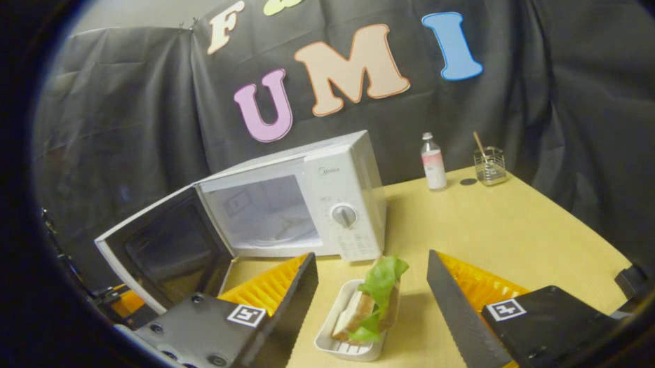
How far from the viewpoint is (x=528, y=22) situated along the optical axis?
334 millimetres

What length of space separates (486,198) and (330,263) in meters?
0.422

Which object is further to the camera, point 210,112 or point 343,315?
point 210,112

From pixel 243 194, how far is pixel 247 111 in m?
0.476

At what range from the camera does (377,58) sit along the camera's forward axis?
631 mm

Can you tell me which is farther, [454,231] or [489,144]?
[489,144]

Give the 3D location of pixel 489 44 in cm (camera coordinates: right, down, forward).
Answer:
(53.1, -53.9, 46.6)

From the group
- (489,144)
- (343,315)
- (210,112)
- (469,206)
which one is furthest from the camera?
(210,112)

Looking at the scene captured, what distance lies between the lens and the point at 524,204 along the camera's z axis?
1.198 ft

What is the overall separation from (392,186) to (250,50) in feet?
2.988

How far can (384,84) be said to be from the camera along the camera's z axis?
66.2 centimetres

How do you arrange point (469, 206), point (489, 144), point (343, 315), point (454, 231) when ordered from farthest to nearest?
point (489, 144) > point (469, 206) > point (454, 231) > point (343, 315)

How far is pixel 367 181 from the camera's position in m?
0.412

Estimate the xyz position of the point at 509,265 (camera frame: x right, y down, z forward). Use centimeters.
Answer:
(27.8, 16.2, 24.8)

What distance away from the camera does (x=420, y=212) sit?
538 millimetres

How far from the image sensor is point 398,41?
583 millimetres

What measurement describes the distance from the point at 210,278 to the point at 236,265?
0.330 ft

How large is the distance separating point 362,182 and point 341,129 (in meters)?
0.464

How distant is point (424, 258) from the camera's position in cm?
36.5

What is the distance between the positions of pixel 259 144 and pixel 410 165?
0.647m

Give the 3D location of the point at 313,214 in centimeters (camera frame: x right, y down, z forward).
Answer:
(-2.9, 6.8, 43.3)

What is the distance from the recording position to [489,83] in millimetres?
533

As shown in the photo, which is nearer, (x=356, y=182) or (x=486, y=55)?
(x=356, y=182)
